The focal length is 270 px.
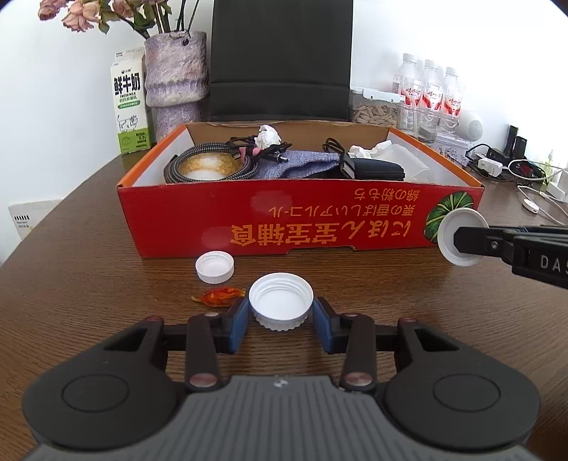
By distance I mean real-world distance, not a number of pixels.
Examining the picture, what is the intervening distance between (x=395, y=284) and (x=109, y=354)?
197 millimetres

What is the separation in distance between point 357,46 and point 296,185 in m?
0.500

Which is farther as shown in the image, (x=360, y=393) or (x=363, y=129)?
(x=363, y=129)

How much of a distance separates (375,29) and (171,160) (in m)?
0.525

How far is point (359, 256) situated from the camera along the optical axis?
8.83 inches

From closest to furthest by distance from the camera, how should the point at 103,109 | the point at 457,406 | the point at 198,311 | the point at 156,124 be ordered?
1. the point at 457,406
2. the point at 198,311
3. the point at 156,124
4. the point at 103,109

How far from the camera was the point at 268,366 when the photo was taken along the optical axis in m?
0.141

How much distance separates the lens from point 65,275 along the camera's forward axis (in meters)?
0.189

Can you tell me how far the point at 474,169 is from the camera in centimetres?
47.4

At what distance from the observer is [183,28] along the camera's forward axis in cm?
34.5

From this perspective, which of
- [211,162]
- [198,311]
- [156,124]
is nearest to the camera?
[198,311]

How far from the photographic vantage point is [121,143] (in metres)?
0.471

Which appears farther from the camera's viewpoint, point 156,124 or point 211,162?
point 156,124

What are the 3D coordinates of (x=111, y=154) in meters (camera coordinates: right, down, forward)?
(-0.458, -0.225, 0.581)

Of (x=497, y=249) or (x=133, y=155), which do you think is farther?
(x=133, y=155)

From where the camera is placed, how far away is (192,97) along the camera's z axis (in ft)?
1.395

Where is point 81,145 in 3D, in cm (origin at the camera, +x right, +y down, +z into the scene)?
(-56.7, -26.1, 55.6)

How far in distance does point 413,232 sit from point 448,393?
0.196 meters

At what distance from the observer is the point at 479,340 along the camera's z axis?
0.479 feet

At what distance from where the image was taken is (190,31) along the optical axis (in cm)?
41.9

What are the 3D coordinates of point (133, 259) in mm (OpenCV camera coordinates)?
(-134, 20, 213)

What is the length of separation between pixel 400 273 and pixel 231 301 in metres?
0.138

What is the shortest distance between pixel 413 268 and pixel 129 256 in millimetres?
256
